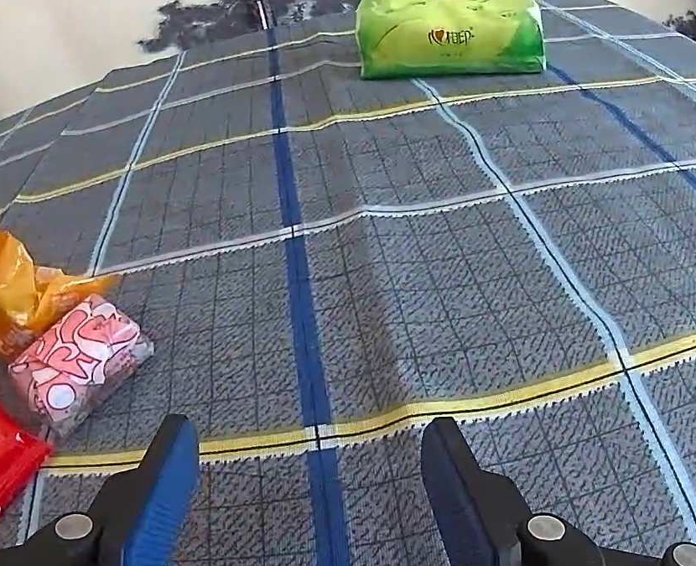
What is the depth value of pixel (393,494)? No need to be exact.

roughly 14 cm

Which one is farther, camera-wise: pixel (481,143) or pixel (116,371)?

pixel (481,143)

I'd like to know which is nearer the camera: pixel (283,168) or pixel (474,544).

pixel (474,544)

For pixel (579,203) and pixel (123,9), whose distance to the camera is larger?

pixel (123,9)

